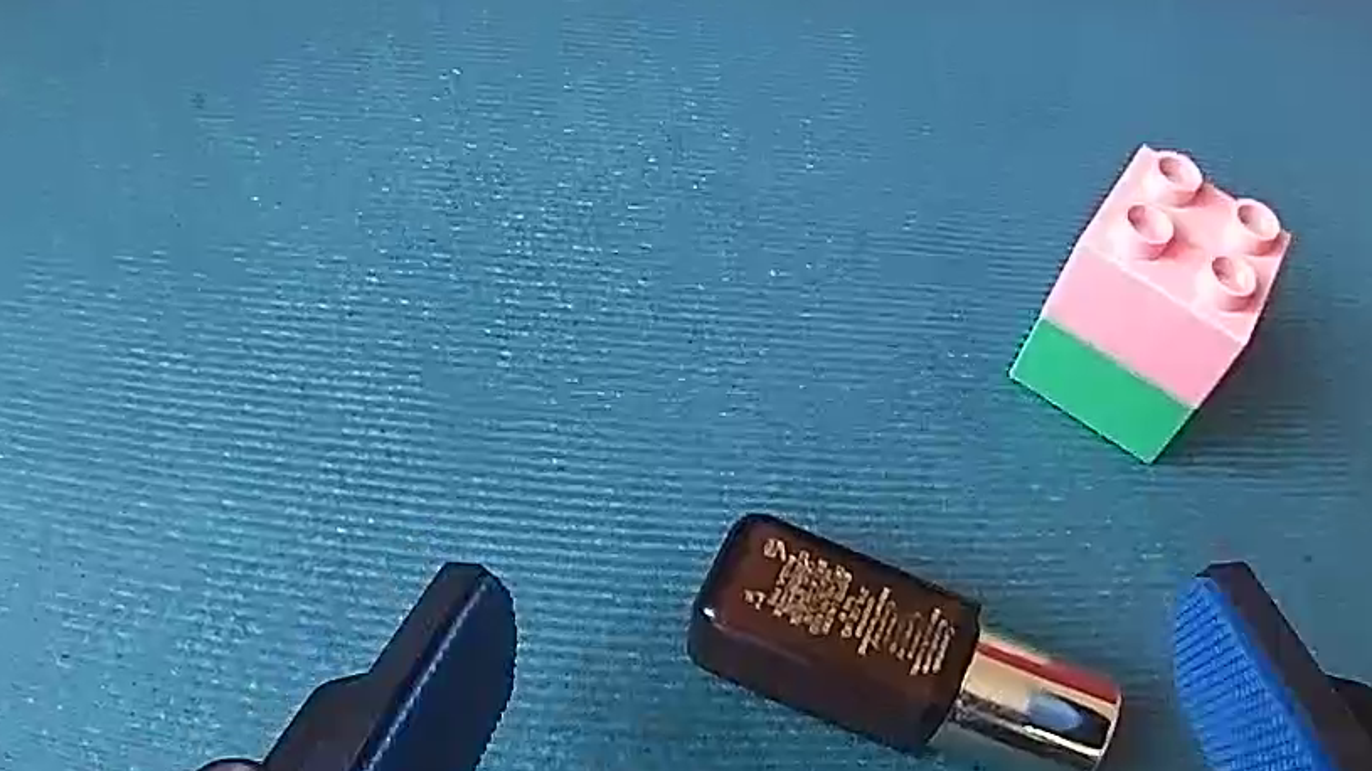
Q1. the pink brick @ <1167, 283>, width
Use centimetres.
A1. Approx. 3.2 cm

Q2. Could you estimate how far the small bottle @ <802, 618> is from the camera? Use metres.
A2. Approx. 0.131 m

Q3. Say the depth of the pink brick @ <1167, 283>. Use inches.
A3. Approx. 6.2 in

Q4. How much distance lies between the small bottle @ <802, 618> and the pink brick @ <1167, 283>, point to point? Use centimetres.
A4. Approx. 7.6 cm

